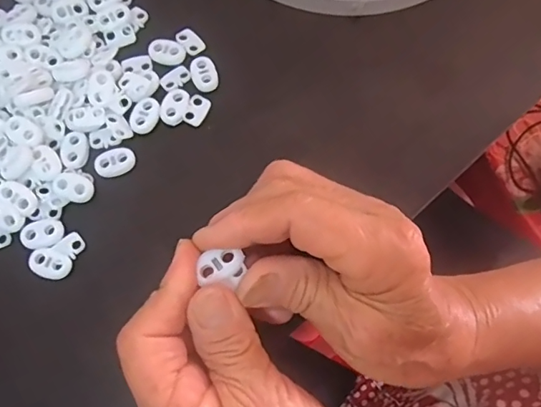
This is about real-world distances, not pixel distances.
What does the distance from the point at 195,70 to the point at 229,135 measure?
45mm

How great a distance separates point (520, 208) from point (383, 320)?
1.594 feet

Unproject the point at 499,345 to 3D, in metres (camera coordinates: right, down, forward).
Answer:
(0.102, 0.064, 0.221)

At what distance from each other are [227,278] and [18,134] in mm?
163

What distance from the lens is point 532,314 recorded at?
0.23 meters

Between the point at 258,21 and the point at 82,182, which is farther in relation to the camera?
the point at 258,21

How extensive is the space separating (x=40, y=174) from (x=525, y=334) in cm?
26.1

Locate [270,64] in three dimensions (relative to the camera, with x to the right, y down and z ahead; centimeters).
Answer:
(0.0, -8.4, 29.8)

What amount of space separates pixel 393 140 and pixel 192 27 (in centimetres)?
14.3

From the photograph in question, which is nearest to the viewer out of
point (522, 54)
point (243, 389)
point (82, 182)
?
point (243, 389)

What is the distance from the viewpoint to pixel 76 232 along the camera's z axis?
0.27 metres

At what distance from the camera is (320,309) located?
7.74 inches

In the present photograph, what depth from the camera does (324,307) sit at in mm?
196

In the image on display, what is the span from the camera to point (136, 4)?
1.042 ft

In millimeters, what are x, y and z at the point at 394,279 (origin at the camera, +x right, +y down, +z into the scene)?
(46, 28, 182)

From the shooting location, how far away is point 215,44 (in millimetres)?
304

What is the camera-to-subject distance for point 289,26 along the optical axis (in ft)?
0.99

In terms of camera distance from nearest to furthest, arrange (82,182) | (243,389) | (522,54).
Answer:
(243,389) → (82,182) → (522,54)

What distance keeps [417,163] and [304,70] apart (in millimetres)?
86

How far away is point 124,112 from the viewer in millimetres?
290

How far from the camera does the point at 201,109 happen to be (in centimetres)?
29.3

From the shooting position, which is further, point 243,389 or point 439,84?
point 439,84
